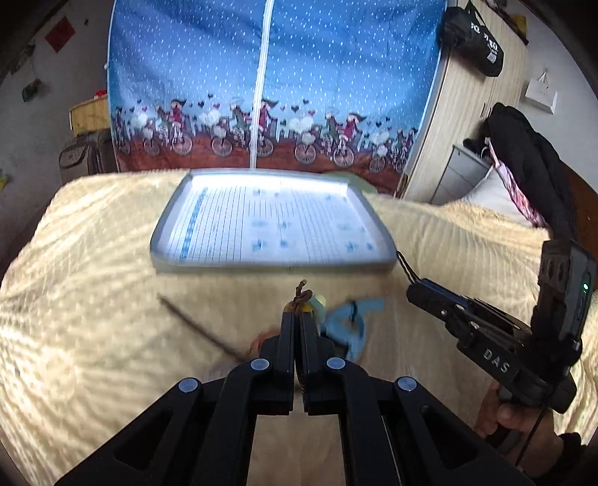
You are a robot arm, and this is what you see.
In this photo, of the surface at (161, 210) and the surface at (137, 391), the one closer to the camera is the surface at (137, 391).
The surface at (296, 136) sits 34 inches from the camera.
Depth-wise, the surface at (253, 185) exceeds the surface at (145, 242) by 6 inches.
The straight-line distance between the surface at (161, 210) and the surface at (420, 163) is 49 inches.
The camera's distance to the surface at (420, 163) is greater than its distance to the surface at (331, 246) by 28 inches.
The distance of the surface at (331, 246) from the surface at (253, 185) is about 8 inches.
